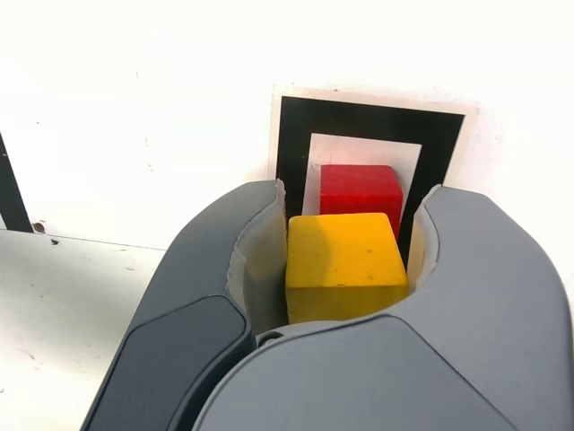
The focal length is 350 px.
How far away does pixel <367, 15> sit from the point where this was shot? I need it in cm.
16.6 cm
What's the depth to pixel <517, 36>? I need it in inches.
6.5 in
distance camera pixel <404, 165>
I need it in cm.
19.9 cm
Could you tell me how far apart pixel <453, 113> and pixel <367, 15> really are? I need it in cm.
6.7 cm
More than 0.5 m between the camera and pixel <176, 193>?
no
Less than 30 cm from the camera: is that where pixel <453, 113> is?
yes
